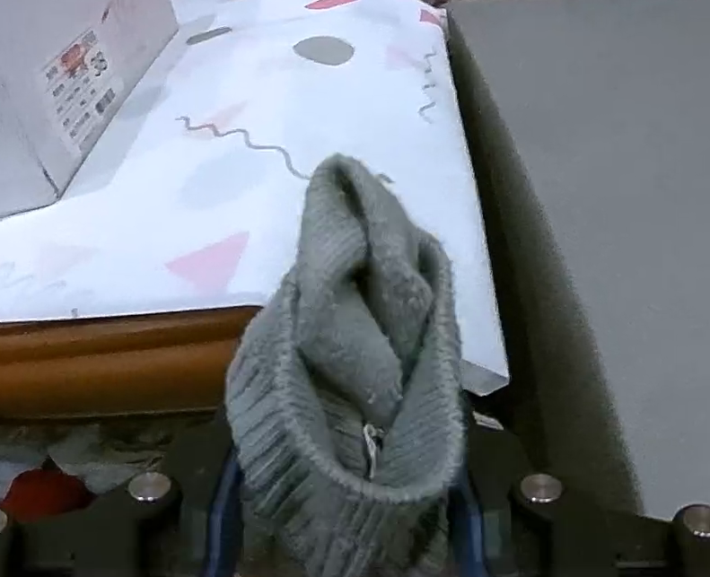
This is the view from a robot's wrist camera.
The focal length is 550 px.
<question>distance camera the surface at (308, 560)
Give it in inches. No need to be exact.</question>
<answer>About 3 in.</answer>
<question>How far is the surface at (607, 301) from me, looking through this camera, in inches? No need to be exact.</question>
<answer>About 6 in from the camera.</answer>
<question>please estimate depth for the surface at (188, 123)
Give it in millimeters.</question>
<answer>224 mm.</answer>
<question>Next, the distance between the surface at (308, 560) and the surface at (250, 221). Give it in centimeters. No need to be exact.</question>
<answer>About 10 cm, straight-line.</answer>
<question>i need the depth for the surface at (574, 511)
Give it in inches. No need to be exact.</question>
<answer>Approximately 3 in.</answer>
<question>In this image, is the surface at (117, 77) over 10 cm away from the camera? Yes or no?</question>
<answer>Yes</answer>
